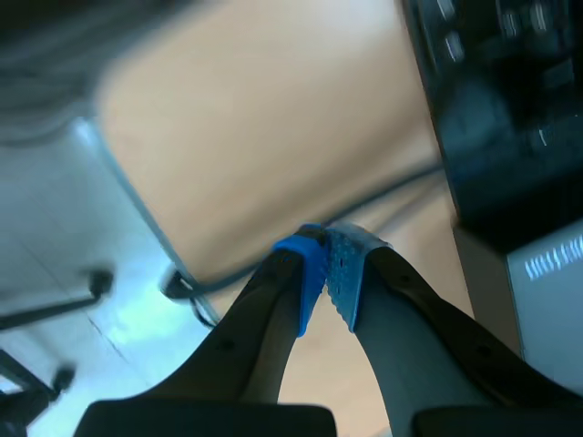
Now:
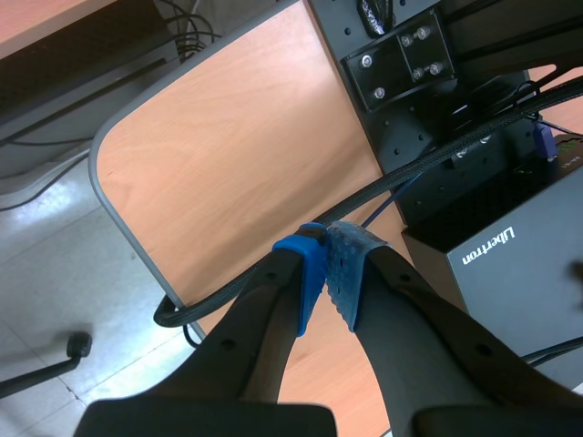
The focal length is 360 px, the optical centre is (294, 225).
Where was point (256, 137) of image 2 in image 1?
[292, 93]
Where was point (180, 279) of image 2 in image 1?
[193, 251]
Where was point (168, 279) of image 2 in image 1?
[178, 250]
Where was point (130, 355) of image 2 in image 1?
[149, 298]
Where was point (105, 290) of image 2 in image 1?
[127, 233]
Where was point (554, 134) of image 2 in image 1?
out of view
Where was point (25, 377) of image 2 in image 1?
[50, 307]
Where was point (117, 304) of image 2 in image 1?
[139, 248]
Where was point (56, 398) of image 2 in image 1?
[80, 329]
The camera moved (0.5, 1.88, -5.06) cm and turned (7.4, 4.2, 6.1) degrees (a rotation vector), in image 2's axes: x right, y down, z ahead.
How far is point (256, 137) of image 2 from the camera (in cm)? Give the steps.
Match in image 1: (292, 93)
Lens distortion: small
Corrected for the turn = (292, 93) rotated by (-7.4, -4.2, -6.1) degrees = (255, 145)
Disparity in y = 145 - 137 = 8 px, too small to triangulate
Depth ≈ 32.3 cm
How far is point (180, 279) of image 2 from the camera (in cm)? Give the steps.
Match in image 1: (193, 251)
Lens distortion: small
Corrected for the turn = (193, 251) rotated by (-7.4, -4.2, -6.1) degrees = (168, 312)
Disparity in y = 312 - 279 = 33 px
Pixels from centre = 312 - 225 = 87 px
Depth = (focal length * move down - pixels from centre * move ahead) / disparity = (360 * 1.88 - 87 * (-5.06)) / 33 = (676.8 - (-440.22)) / 33 = 1117.02 / 33 = 33.8 cm
